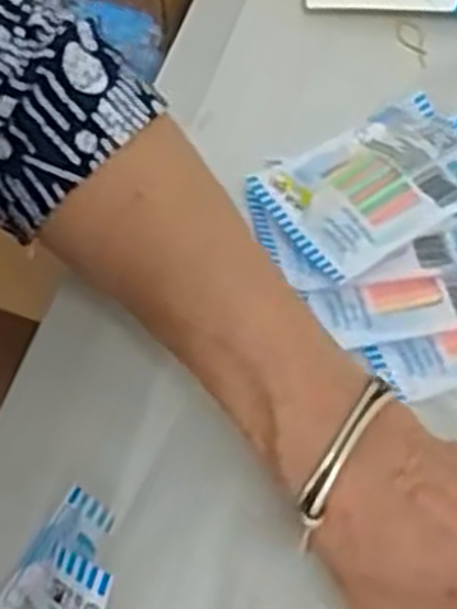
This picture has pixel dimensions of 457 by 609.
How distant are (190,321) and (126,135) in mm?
69

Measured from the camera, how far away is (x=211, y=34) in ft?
1.749

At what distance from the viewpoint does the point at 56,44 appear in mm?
340

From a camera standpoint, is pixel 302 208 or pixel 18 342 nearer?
pixel 302 208

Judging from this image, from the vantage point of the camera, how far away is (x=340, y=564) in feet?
1.026

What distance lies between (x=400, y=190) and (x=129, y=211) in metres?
0.145

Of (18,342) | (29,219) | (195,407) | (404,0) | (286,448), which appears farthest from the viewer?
(18,342)

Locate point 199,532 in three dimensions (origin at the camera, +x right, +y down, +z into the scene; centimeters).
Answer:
(-1.0, 8.3, 37.6)

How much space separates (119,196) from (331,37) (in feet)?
0.749

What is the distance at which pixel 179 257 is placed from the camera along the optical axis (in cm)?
33.7

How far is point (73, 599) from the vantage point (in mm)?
289

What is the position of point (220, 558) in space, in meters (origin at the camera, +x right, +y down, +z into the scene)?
(-0.002, 0.091, 0.371)

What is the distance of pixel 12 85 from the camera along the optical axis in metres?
0.339

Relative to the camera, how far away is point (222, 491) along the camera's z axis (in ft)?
1.256

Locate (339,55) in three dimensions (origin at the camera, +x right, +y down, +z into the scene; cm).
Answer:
(5.9, -13.2, 51.8)

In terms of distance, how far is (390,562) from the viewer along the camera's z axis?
12.09 inches

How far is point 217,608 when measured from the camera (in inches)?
14.23

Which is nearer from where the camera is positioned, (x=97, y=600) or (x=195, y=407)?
(x=97, y=600)

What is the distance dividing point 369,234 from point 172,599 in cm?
16.3

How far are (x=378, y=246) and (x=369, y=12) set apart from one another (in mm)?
163

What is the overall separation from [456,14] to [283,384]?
272 mm

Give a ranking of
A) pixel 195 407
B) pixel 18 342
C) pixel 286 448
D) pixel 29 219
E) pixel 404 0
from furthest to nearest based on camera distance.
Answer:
pixel 18 342 → pixel 404 0 → pixel 195 407 → pixel 29 219 → pixel 286 448

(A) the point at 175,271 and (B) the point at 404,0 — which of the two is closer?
(A) the point at 175,271
